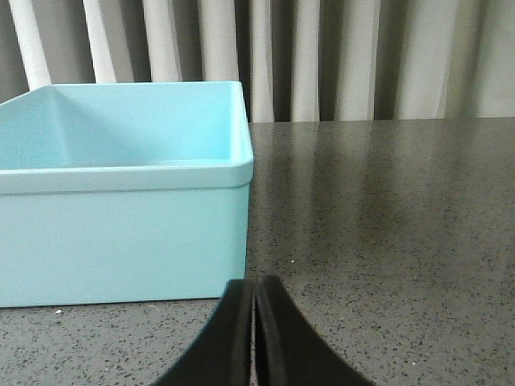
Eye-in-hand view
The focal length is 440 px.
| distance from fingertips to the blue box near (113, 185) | 6.6 inches |
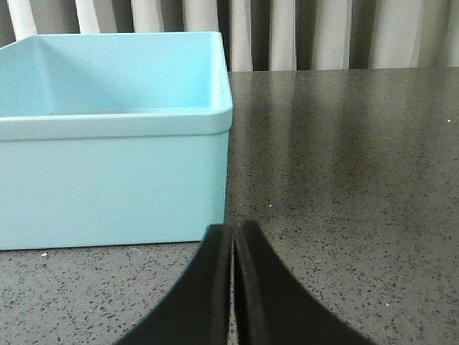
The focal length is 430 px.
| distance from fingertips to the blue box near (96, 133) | 6.7 inches |
